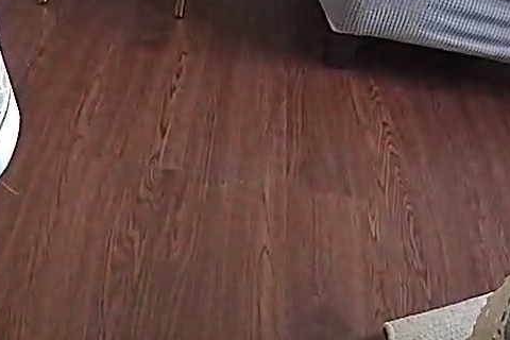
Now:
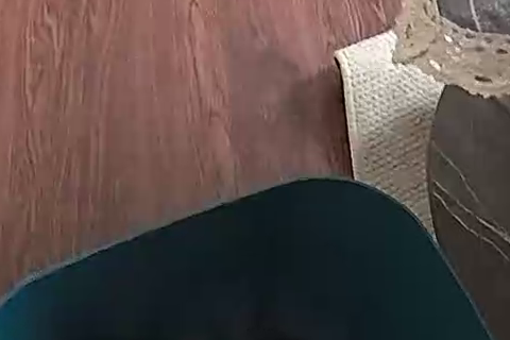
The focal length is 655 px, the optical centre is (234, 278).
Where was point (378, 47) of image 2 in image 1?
[424, 324]
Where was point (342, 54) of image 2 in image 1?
[391, 326]
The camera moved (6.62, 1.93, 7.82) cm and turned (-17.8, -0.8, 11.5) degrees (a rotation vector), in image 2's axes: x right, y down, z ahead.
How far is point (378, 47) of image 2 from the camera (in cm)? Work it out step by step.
Match in image 1: (424, 324)
Lens distortion: too large to triangulate
Estimated depth ≈ 64.7 cm
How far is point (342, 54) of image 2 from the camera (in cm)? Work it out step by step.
Match in image 1: (391, 326)
Lens distortion: too large to triangulate
Estimated depth ≈ 63.9 cm
